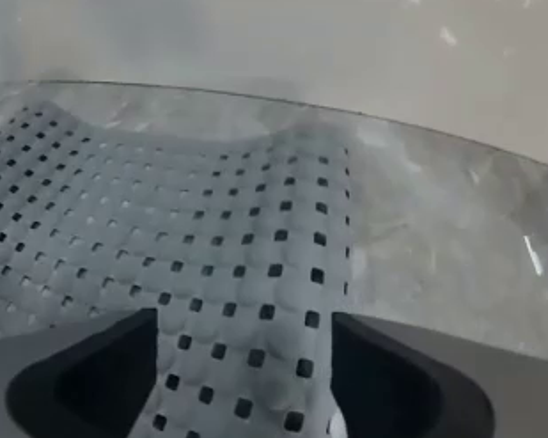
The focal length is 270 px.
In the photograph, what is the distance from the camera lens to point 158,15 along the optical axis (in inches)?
11.03

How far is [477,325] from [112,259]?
0.957ft

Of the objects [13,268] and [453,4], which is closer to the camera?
[13,268]

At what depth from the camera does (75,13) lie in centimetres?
27.7

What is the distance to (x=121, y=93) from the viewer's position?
14.41 inches

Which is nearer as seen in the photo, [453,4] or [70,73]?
[453,4]

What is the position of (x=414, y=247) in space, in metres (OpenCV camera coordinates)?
(0.132, 0.029, 0.244)

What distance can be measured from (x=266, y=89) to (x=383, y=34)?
173 millimetres

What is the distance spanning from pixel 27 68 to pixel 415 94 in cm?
72.7

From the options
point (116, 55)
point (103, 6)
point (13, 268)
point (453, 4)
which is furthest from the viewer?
point (116, 55)

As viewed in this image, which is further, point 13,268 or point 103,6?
point 103,6

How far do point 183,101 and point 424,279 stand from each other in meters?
0.372

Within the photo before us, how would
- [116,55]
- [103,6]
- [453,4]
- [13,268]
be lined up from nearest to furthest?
[13,268] → [453,4] → [103,6] → [116,55]

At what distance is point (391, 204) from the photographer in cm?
27.1

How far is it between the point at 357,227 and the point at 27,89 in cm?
66.0

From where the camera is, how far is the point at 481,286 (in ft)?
0.736

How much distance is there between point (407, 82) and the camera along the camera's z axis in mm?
307

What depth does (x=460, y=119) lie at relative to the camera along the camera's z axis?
328mm

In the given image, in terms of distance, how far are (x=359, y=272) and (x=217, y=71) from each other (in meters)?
0.321

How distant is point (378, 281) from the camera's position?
0.734 ft

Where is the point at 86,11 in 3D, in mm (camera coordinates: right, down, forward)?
(-284, -313, 275)

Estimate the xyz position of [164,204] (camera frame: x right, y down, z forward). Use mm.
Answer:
(-105, -12, 242)

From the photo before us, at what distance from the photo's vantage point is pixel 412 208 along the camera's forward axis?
270 mm
